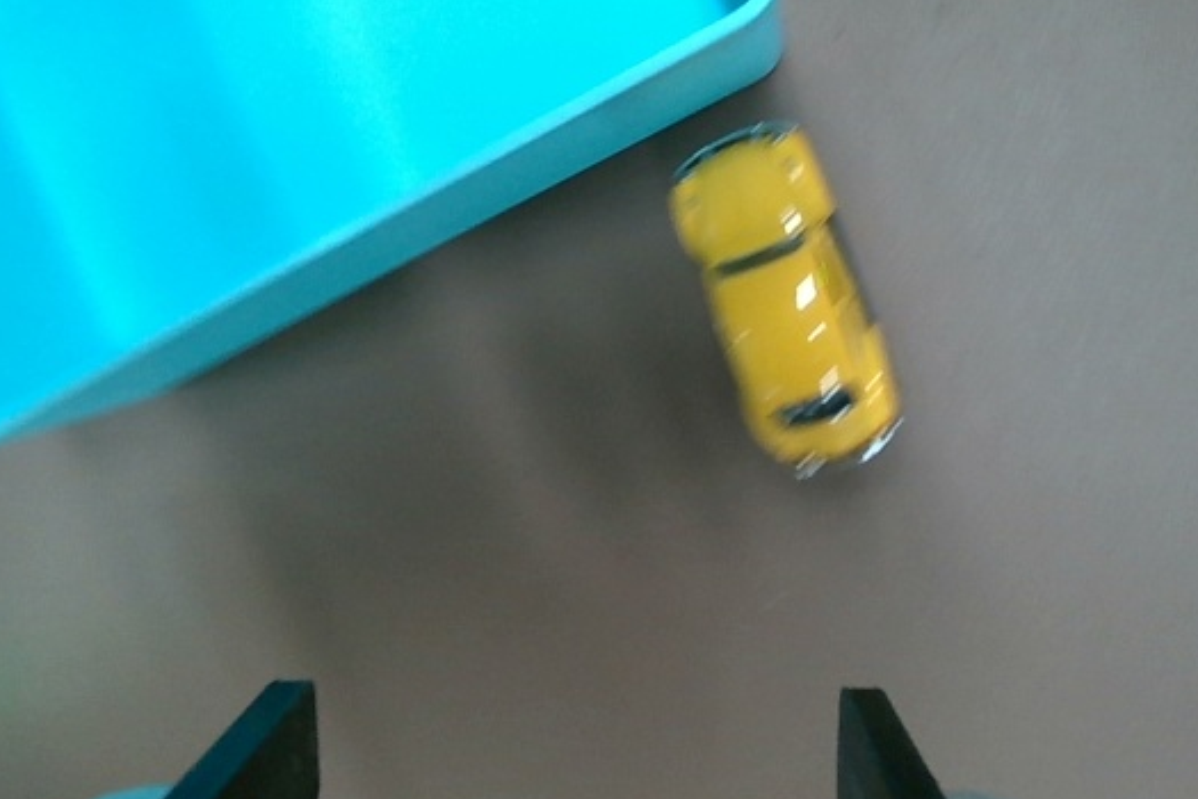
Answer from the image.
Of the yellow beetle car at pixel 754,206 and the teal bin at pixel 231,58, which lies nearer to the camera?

yellow beetle car

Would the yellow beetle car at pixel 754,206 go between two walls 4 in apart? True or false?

True.

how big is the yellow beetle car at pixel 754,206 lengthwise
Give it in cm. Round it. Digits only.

10

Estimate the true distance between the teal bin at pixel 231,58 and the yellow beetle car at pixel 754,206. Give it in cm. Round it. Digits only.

21

